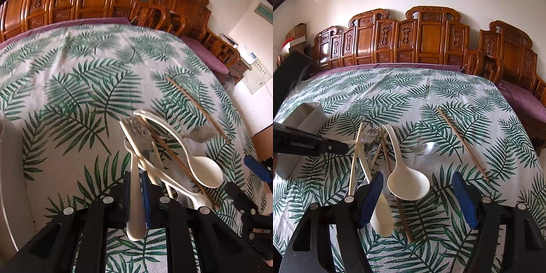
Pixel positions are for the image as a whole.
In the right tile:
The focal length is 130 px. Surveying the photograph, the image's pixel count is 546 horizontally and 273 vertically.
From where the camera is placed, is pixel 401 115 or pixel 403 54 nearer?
pixel 401 115

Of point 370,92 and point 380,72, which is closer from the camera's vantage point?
point 370,92

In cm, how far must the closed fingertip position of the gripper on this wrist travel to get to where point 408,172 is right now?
5.8

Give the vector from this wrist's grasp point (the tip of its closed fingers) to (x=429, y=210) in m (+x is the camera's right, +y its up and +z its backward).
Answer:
(0.016, -0.057, -0.024)

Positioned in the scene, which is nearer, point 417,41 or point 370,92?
point 370,92

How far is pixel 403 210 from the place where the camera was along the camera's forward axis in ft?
0.50

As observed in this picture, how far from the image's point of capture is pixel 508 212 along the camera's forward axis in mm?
53

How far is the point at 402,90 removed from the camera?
39.4cm

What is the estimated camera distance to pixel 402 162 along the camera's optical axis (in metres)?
0.20

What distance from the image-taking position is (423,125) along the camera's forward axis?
272 mm

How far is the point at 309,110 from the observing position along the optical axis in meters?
0.29

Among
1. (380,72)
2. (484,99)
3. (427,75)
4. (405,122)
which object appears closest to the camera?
(405,122)

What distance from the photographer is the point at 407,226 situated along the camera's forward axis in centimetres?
13.6

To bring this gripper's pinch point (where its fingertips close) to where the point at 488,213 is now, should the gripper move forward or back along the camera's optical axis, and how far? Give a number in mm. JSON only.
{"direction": "back", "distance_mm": 72}

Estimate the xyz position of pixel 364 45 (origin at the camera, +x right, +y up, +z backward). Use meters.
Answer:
(-0.518, 1.003, -1.111)

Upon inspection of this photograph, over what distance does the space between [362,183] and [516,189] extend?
10.26 inches

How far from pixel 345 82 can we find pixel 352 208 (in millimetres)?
584

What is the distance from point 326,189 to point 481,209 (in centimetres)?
21.7

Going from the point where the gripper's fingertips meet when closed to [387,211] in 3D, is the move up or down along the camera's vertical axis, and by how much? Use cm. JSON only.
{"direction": "down", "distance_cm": 5.2}

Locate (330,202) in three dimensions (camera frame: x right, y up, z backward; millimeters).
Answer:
(-126, -100, -155)

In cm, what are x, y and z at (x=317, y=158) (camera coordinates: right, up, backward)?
(-19.0, -4.2, -21.3)

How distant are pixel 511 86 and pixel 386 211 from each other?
3.931ft

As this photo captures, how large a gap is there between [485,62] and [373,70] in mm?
706

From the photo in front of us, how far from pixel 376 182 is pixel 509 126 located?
35.3 cm

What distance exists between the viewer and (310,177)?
0.600ft

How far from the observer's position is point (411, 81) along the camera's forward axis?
1.485 feet

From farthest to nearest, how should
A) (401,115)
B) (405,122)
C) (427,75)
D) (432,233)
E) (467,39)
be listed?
(467,39), (427,75), (401,115), (405,122), (432,233)
